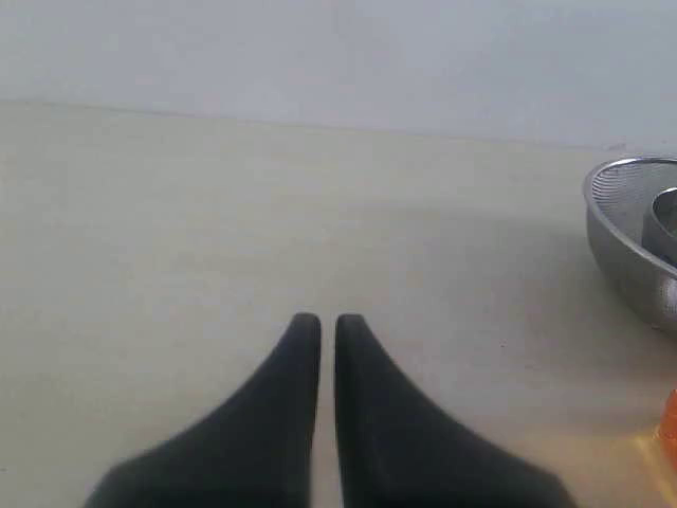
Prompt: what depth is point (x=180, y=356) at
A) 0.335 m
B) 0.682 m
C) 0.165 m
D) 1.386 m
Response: A

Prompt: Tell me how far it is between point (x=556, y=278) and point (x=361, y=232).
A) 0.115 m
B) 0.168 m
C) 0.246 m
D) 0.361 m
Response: B

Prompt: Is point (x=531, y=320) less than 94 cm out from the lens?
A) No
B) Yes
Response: B

